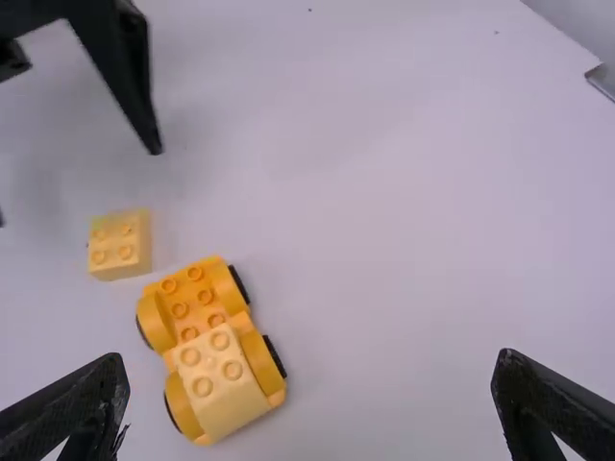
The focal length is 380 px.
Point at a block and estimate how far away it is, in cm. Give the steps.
Pixel: (120, 237)
Edges: (117, 212), (121, 277)
Apparent size = sqrt((121 - 117)^2 + (277 - 212)^2) = 65 px
Physical size ≈ 4.3 cm
Depth = focal length * physical size / apparent size = 380 * 4.3 / 65 = 25.1 cm
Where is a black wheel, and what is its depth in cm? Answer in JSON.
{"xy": [232, 268], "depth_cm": 22.5}
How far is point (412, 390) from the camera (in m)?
0.215
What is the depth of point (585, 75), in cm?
32.2
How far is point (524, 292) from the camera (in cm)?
23.9
